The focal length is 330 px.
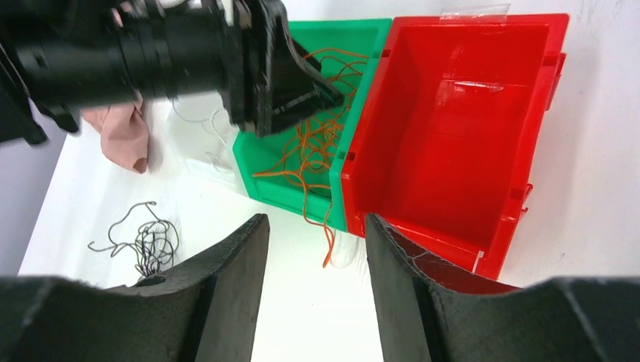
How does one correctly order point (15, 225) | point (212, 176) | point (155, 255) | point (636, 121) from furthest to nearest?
point (15, 225) > point (155, 255) > point (212, 176) > point (636, 121)

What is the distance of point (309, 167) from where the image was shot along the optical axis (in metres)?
0.35

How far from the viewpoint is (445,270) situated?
0.08 meters

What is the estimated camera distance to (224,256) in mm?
92

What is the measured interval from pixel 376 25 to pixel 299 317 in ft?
0.92

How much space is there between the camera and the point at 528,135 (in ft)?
0.65

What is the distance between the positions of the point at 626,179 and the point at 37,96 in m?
0.38

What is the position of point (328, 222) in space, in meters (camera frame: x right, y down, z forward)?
(0.009, 0.036, 0.297)

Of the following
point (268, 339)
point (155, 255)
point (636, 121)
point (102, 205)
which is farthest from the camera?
point (102, 205)

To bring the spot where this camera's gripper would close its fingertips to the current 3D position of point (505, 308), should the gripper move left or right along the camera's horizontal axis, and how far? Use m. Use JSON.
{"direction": "right", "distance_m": 0.026}

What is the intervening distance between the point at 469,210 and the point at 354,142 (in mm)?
116

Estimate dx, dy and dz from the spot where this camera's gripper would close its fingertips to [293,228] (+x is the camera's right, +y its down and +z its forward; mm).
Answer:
(-25, 34, 203)

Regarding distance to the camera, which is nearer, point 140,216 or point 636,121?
point 636,121

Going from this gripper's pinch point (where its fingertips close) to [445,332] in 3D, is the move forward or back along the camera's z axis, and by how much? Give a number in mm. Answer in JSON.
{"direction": "back", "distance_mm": 94}

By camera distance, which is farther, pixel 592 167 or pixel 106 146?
pixel 106 146

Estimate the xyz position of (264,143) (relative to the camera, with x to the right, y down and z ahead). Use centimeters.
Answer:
(-5.5, -3.9, 33.4)

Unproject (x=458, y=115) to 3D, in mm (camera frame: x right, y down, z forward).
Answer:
(129, -62, 298)

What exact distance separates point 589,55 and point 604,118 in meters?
0.06

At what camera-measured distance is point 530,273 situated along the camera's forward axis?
244mm

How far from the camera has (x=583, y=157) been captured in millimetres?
247

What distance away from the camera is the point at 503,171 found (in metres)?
0.27

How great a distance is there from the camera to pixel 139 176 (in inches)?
20.03

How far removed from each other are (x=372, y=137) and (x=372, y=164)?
0.076 feet

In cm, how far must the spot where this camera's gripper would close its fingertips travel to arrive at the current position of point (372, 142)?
13.1

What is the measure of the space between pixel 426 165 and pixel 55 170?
0.71 metres

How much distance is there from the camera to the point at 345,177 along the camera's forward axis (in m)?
0.25

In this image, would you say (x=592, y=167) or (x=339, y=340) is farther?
(x=339, y=340)
